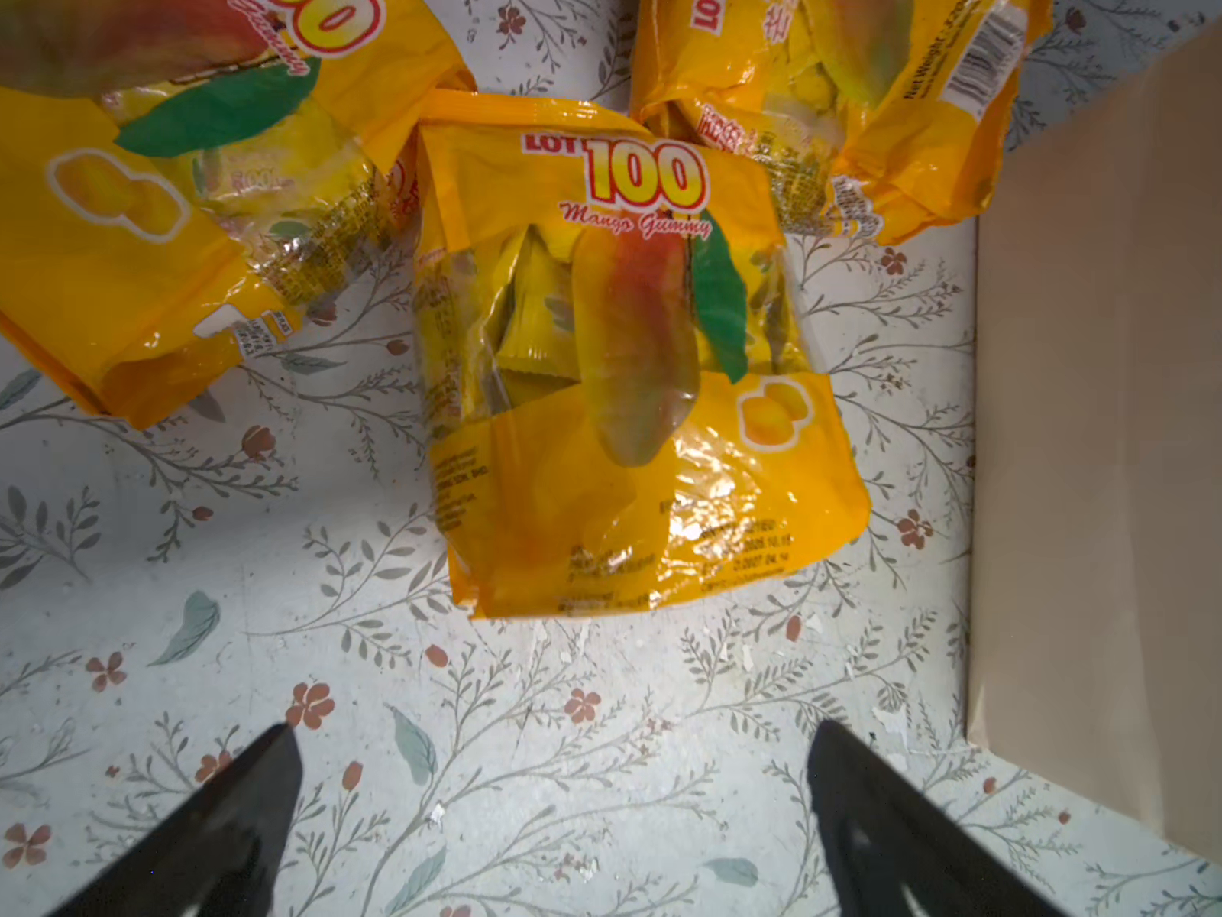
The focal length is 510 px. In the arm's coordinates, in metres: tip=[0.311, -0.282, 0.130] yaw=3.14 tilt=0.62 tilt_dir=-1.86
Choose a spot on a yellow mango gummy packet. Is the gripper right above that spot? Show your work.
Yellow mango gummy packet: pixel (646, 472)
Spot straight below the gripper: (490, 634)
Gap right in the picture ~ 0.034 m
Gap up in the picture ~ 0.052 m
Picture right, in the arm's axes = (cos(yaw), sin(yaw)) = (cos(3.14), sin(3.14)) = (-1.000, 0.002)
Picture up, in the arm's axes = (-sin(yaw), cos(yaw)) = (-0.002, -1.000)
Move = gap right * picture right + gap up * picture up = 0.034 * (-1.000, 0.002) + 0.052 * (-0.002, -1.000) = (-0.034, -0.052) m
New position = tip + move = (0.311, -0.282) + (-0.034, -0.052) = (0.277, -0.334) m
Length of the move = sqrt((-0.034)**2 + (-0.052)**2) = 0.062 m
Lined up (within 0.02 m)? 0.062 >= 0.02, so no
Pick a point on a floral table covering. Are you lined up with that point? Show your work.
Floral table covering: pixel (96, 597)
Spot straight below the gripper: (490, 634)
Gap right in the picture ~ -0.138 m
Gap up in the picture ~ 0.017 m
Picture right, in the arm's axes = (cos(yaw), sin(yaw)) = (cos(3.14), sin(3.14)) = (-1.000, 0.002)
Picture up, in the arm's axes = (-sin(yaw), cos(yaw)) = (-0.002, -1.000)
Move = gap right * picture right + gap up * picture up = -0.138 * (-1.000, 0.002) + 0.017 * (-0.002, -1.000) = (0.138, -0.017) m
New position = tip + move = (0.311, -0.282) + (0.138, -0.017) = (0.449, -0.299) m
Length of the move = sqrt(0.138**2 + (-0.017)**2) = 0.139 m
Lined up (within 0.02 m)? 0.139 >= 0.02, so no
